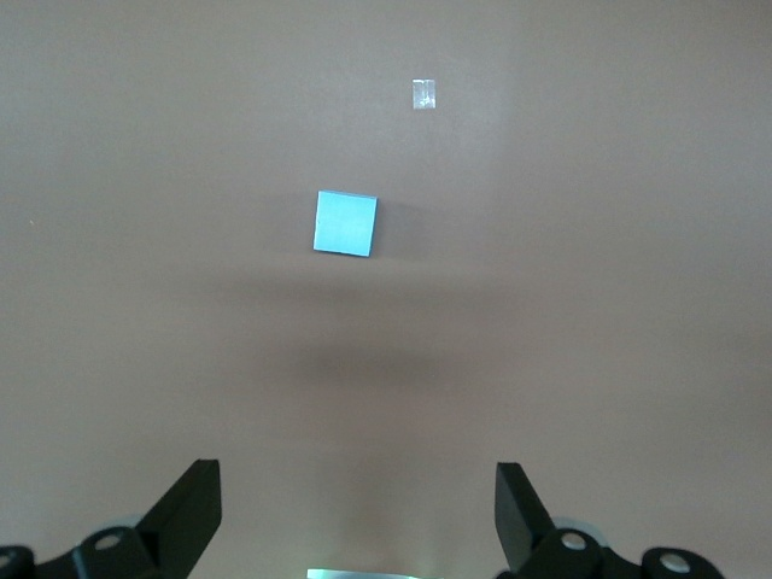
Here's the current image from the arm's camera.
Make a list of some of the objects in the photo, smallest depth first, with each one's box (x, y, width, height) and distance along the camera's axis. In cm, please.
1. light blue square block: [314, 191, 64, 66]; 49.3 cm
2. clear plastic piece: [413, 80, 22, 30]; 49.9 cm

